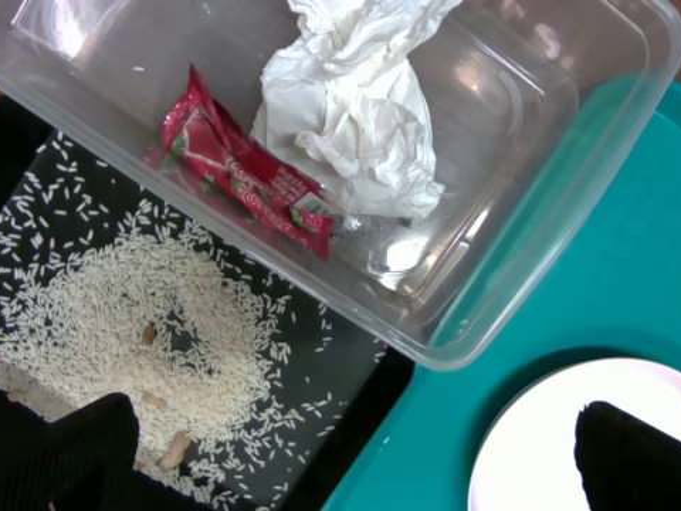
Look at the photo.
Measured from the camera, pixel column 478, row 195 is 0.291 meters away.
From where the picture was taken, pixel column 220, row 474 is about 0.305 meters away.
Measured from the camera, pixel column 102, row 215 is 0.288 meters away.
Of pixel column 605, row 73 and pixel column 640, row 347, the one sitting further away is pixel column 640, row 347.
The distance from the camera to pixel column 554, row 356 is 0.302 meters.
